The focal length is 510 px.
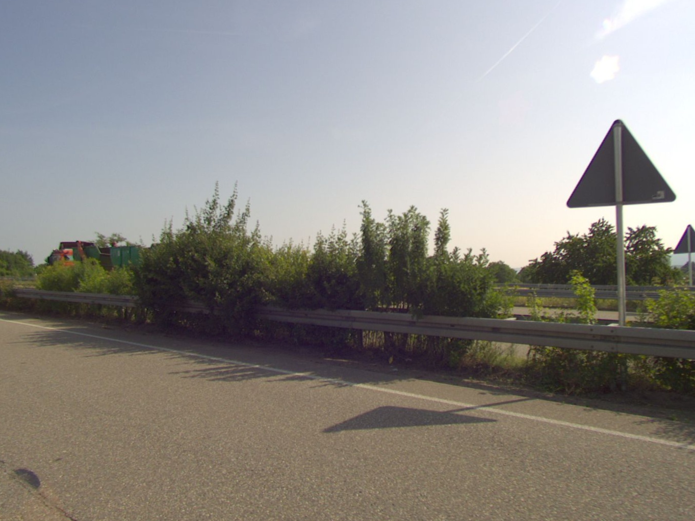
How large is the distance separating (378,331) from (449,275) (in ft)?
5.80

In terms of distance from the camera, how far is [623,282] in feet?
20.3

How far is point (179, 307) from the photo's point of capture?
12.0m

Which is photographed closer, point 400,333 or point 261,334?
point 400,333

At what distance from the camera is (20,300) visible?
62.8 feet

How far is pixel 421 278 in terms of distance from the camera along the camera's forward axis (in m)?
7.81

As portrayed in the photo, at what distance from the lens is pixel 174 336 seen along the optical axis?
460 inches

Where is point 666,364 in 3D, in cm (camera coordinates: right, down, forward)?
(377, 120, 610)

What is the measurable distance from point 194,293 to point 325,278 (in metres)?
3.42

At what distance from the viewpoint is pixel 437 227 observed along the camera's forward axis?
25.4ft

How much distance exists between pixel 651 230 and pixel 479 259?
53.4m

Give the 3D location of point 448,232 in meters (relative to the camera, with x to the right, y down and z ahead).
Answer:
(1.51, -0.40, 7.66)

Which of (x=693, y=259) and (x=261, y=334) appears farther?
(x=693, y=259)

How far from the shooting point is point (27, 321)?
15.1m

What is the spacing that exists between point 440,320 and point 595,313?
6.59 ft

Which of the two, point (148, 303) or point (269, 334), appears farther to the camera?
point (148, 303)

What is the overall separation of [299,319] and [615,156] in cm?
561

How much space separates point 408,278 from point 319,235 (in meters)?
2.16

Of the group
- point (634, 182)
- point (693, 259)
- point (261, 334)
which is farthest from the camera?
point (693, 259)

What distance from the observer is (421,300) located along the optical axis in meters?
7.58

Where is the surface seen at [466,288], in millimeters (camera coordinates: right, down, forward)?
(1638, 371, 7054)

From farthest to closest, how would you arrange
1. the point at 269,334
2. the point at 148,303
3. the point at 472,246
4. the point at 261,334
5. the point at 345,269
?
the point at 148,303 → the point at 261,334 → the point at 269,334 → the point at 345,269 → the point at 472,246

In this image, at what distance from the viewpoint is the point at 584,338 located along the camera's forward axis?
245 inches
